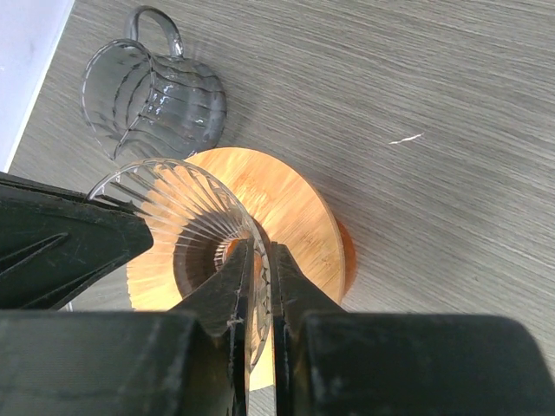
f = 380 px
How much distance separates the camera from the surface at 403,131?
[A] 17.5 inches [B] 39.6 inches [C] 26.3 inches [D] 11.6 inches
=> D
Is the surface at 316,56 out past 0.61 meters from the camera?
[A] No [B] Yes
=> A
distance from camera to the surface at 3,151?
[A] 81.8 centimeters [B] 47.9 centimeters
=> B
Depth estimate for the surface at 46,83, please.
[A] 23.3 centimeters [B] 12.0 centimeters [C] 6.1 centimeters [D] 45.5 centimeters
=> D
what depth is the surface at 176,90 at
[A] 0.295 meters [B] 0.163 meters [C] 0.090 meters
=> A
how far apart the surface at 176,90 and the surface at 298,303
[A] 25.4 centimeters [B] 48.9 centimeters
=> A
